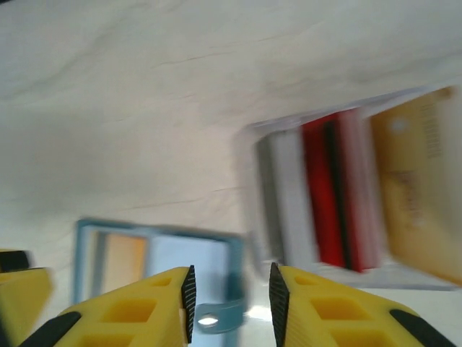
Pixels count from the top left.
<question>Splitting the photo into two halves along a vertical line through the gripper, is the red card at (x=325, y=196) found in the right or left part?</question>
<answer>right</answer>
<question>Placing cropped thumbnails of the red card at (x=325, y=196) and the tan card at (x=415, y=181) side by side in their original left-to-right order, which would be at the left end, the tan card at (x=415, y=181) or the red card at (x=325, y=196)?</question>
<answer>the red card</answer>
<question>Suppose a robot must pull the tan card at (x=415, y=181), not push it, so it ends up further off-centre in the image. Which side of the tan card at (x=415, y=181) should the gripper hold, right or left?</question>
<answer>right</answer>
